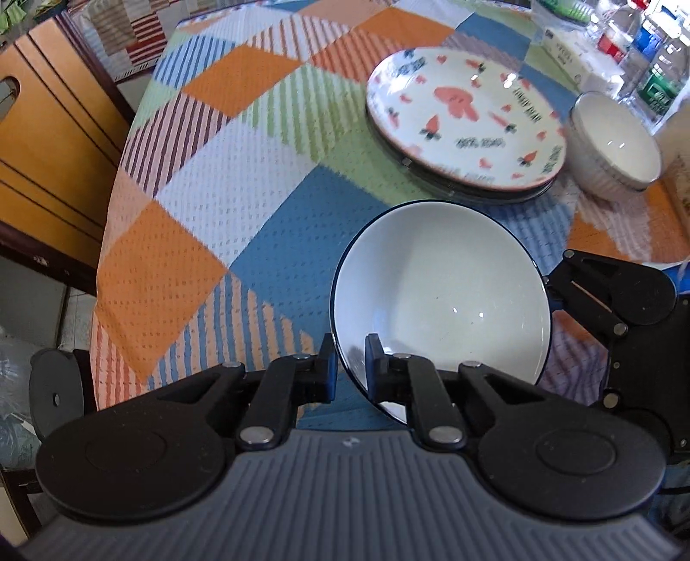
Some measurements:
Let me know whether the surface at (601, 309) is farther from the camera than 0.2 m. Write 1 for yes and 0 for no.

0

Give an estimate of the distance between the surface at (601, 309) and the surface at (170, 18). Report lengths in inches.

roughly 58.8 in

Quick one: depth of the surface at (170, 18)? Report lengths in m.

About 0.836 m from the camera.

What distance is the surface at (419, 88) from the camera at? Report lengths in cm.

About 29.2 cm.

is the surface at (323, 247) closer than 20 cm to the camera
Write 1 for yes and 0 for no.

0

